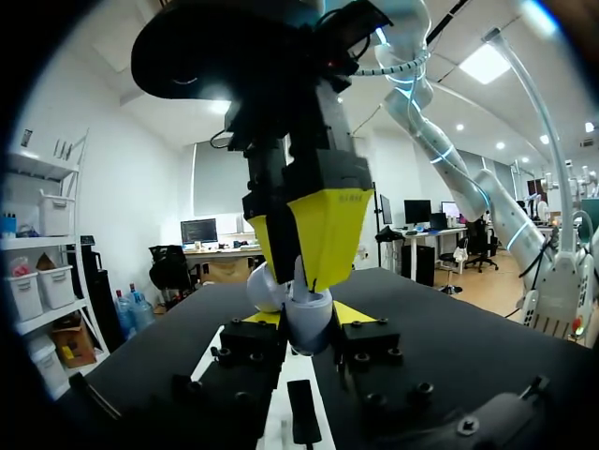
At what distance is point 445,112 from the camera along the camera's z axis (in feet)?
6.484

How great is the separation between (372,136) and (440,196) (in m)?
1.692

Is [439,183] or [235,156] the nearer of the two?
[235,156]

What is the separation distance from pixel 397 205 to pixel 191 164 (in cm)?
345.6

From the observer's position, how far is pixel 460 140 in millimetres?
2777

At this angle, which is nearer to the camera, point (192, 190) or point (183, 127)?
point (183, 127)

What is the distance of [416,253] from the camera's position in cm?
223.9

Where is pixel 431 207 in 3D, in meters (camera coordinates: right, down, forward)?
(2.225, -0.381, 3.052)

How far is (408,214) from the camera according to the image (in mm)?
2582

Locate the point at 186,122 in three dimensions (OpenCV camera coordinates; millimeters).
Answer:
(-1659, -1446, 2016)

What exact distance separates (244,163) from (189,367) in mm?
3036

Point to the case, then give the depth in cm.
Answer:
(309, 326), 8.2 cm

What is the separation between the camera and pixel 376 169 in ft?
9.556

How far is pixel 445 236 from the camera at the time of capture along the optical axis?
285.1 centimetres

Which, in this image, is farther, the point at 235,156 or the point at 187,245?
the point at 235,156

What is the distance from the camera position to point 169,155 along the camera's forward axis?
2380mm

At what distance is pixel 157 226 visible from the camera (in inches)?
83.67

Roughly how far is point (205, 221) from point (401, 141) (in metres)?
3.456
